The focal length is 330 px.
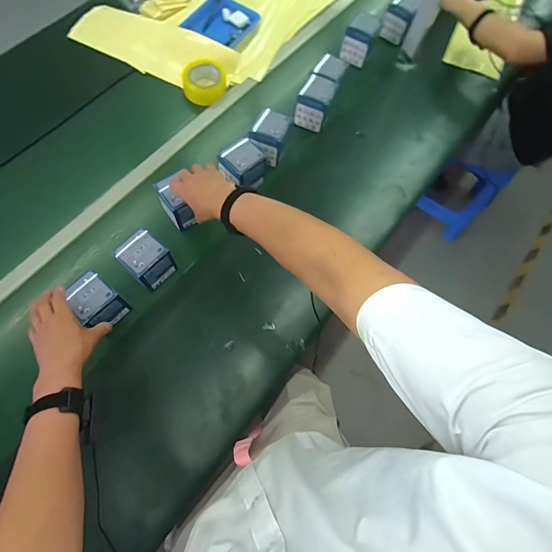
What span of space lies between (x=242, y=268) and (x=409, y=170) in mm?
498

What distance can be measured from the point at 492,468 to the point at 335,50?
1230 mm

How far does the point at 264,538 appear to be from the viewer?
0.306 meters

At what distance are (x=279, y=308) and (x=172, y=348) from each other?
25.8cm

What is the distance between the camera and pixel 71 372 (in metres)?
0.438

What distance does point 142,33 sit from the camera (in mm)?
1001

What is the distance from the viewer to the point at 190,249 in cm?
74.1

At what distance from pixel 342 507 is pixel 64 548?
10.73 inches

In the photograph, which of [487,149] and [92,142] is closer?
[92,142]

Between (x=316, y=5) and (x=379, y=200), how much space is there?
805mm

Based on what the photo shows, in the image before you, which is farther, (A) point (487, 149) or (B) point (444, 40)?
(A) point (487, 149)

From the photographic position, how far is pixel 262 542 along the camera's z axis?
30.2 cm

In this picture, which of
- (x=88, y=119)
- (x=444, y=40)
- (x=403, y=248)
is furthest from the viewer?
(x=403, y=248)

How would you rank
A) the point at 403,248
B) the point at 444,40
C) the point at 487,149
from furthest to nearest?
the point at 403,248, the point at 487,149, the point at 444,40

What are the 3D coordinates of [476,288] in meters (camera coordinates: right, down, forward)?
(1.029, 0.066, 1.768)

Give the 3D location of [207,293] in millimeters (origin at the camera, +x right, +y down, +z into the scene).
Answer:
(-157, 40, 744)

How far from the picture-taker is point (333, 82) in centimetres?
86.4

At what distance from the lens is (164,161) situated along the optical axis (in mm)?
862

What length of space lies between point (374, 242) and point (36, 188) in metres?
0.963

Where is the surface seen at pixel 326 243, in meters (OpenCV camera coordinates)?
(0.051, -0.033, 0.344)

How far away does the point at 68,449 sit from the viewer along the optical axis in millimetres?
370

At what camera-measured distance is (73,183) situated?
1.008m

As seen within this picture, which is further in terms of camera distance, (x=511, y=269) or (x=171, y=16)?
(x=511, y=269)
